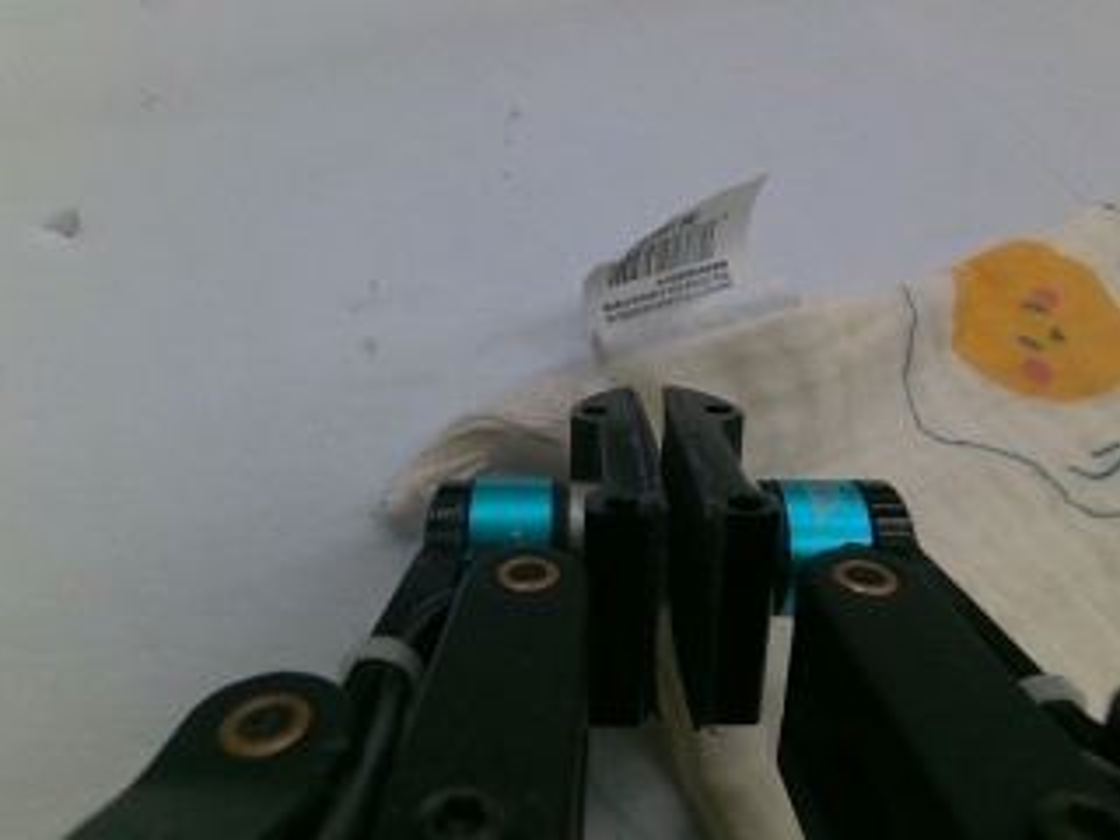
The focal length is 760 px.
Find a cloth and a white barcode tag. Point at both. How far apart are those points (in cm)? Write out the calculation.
Cloth: pixel (1065, 390), depth: about 13.4 cm
White barcode tag: pixel (680, 288), depth: about 11.1 cm
Gap across the image: about 7.3 cm
Depth gap = 13.4 - 11.1 = 2.3 cm
Total distance = sqrt(gap across the image^2 + depth gap^2) = sqrt(7.3^2 + 2.3^2) = 7.7 cm
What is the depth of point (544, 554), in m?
0.072
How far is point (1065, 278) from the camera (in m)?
0.148
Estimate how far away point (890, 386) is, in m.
0.130
